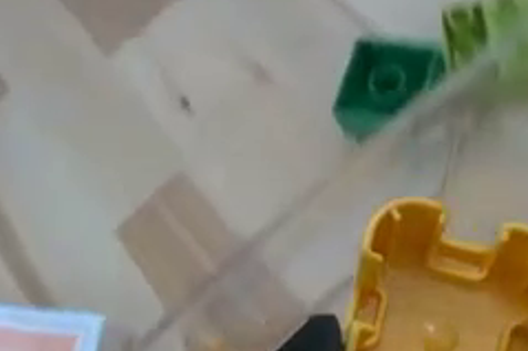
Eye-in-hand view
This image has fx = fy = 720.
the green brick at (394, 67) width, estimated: 38 millimetres
